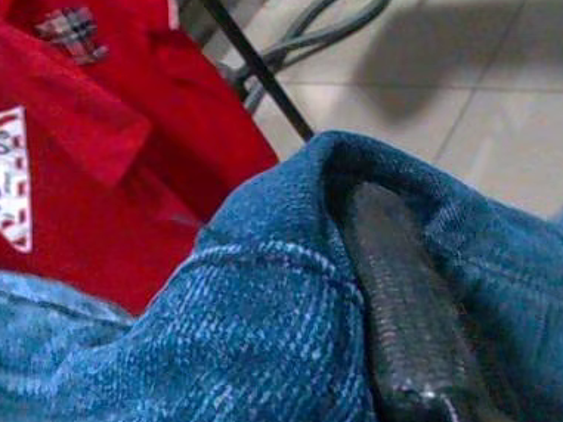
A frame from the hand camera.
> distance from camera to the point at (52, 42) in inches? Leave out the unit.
28.8
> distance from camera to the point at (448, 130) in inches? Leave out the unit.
45.3
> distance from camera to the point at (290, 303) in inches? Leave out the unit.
2.6
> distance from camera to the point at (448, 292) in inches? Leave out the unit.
2.9
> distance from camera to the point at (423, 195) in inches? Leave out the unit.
4.1
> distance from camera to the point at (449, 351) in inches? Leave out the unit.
2.5
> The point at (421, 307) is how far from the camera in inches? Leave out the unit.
2.7
